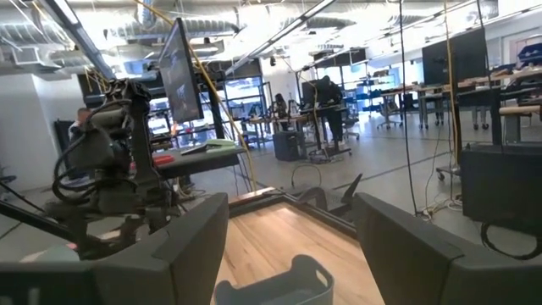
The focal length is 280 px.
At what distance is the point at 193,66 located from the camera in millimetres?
1015

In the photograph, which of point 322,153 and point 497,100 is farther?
point 322,153

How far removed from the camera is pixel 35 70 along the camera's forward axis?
4610 mm

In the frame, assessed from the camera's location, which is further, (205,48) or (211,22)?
(205,48)

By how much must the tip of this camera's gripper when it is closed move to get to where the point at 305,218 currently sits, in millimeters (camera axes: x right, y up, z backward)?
(85, -147, -605)

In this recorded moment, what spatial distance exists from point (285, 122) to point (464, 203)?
3.206 metres

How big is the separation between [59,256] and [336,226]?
25.19 inches

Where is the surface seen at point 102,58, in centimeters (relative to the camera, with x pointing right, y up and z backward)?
(-254.6, 146.3, -415.8)

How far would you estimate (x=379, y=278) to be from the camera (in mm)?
87

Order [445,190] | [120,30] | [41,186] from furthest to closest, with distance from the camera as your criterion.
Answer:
[41,186], [120,30], [445,190]

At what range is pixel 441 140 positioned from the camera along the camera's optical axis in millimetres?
4197

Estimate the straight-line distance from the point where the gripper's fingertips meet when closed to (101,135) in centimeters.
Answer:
42.7

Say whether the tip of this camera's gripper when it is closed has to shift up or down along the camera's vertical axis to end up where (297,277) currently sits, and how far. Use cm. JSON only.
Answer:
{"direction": "down", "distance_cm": 17.9}

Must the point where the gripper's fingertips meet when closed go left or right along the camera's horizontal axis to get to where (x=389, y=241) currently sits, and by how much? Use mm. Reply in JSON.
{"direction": "right", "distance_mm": 25}

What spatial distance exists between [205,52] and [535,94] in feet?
15.038

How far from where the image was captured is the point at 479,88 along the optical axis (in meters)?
2.659

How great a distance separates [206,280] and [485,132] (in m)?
4.626

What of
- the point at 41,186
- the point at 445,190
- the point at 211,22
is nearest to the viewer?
the point at 445,190

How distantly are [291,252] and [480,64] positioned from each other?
314.3 centimetres

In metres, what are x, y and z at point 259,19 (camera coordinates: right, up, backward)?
(-0.144, 2.172, -4.407)

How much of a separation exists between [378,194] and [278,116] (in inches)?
101.31

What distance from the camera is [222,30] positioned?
14.304 ft

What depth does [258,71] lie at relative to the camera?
17.266 ft

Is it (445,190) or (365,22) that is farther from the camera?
(365,22)

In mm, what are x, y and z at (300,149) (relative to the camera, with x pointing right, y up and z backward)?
(555, 87, -4816)

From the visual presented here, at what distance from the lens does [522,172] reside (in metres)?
1.827

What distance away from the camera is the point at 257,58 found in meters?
5.243
